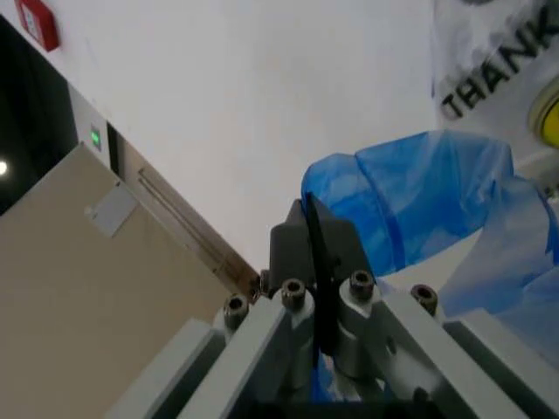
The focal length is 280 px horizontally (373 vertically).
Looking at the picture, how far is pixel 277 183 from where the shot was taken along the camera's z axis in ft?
2.14

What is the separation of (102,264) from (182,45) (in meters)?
1.63

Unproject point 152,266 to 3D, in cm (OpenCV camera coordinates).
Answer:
(-86.5, 28.8, 195.3)

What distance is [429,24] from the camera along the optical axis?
0.37 meters

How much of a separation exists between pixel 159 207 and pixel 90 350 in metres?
2.02

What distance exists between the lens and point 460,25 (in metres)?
0.33

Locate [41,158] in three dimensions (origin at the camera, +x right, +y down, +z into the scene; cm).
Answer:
(-296.5, -49.6, 351.7)

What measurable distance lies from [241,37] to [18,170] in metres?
4.15

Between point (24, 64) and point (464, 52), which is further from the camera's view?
point (24, 64)

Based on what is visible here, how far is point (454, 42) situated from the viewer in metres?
0.34

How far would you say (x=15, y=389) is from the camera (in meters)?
1.47

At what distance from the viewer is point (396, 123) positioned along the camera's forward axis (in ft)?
1.49

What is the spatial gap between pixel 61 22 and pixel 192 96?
1.373 ft

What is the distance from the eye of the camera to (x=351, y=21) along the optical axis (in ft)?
1.35

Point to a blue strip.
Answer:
[410, 191]

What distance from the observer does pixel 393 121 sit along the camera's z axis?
456mm

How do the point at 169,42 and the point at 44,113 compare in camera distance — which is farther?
the point at 44,113

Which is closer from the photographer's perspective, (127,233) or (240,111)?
(240,111)
